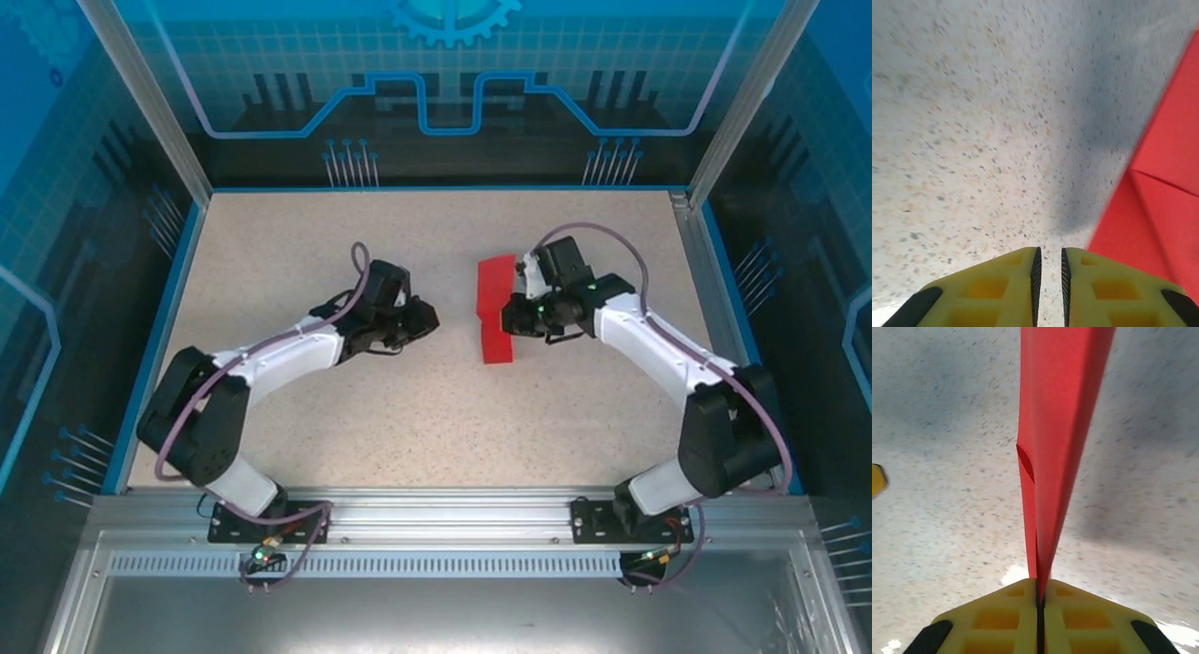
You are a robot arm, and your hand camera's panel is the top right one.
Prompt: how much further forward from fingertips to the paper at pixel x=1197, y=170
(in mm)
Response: 67mm ahead.

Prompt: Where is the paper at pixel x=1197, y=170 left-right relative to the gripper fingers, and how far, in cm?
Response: Should be 8.4cm right.

